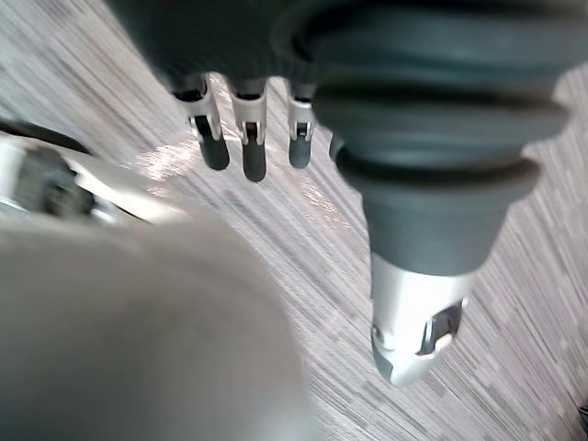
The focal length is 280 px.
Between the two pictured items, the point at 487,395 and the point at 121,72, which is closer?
the point at 121,72

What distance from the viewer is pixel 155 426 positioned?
7.4 cm

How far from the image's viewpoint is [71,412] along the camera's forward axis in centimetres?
6.4

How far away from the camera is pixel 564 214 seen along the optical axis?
0.970 m

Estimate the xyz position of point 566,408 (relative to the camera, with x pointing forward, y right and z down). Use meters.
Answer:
(1.111, 1.096, 0.739)

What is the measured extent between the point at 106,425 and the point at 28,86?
1.726 ft

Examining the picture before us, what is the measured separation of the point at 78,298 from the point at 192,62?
80 mm

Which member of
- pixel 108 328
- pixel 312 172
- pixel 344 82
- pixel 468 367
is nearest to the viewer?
pixel 344 82

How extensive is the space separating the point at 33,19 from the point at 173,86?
20.27 inches

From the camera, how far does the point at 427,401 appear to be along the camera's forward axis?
0.809 metres

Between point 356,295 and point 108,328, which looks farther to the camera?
point 356,295

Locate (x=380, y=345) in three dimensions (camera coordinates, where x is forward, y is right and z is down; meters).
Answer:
(0.091, 0.026, 0.039)

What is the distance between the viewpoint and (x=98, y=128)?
16.89 inches

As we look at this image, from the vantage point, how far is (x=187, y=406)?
0.083 metres

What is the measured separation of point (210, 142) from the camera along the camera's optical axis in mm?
157

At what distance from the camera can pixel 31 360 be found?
6.8cm

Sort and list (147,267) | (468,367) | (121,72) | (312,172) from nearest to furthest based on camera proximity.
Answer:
(147,267) → (121,72) → (312,172) → (468,367)

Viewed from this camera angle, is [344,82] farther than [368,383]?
No

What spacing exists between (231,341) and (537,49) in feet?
0.432

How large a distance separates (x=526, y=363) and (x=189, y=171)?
1236 millimetres

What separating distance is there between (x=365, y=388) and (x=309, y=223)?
47.3 centimetres

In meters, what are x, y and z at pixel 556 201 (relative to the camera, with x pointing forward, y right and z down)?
(0.943, 0.878, -0.095)

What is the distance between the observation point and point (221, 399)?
9.6 centimetres
